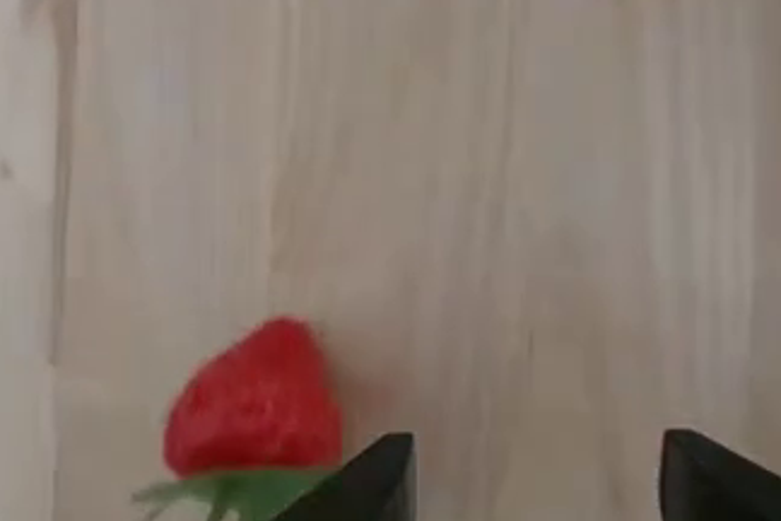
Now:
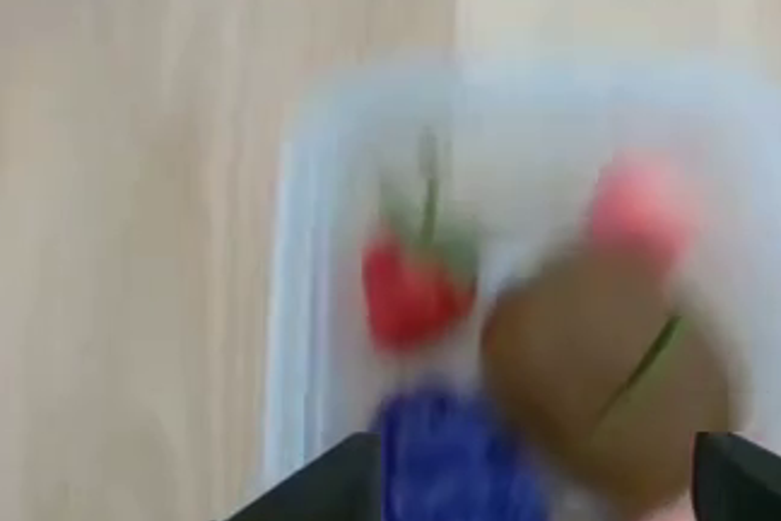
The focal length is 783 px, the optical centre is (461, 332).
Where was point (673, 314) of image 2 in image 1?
out of view
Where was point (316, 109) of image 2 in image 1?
out of view
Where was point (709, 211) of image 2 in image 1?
out of view
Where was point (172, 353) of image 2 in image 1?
out of view
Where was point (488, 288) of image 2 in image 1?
out of view
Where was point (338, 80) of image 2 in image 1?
out of view
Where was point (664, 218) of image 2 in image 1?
out of view
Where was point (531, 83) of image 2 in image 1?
out of view
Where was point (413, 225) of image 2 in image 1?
out of view
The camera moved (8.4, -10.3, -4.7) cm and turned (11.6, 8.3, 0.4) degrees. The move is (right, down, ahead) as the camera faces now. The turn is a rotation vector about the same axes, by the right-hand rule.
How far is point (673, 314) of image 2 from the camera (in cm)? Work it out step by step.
Same point in image 1: out of view, so can't triangulate
Estimated depth ≈ 17.6 cm
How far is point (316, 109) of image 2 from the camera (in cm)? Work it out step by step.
Same point in image 1: out of view, so can't triangulate
Estimated depth ≈ 23.7 cm
